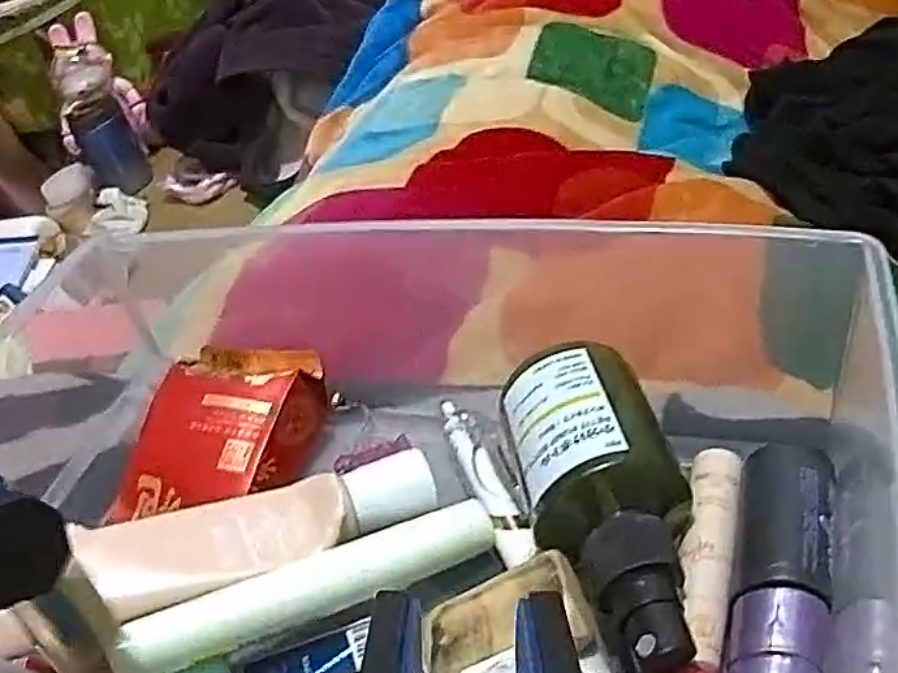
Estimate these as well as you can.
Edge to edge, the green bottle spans 3.9 centimeters.
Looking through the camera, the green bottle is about 18.4 centimeters away.
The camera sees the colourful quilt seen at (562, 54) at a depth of 60.4 centimeters.
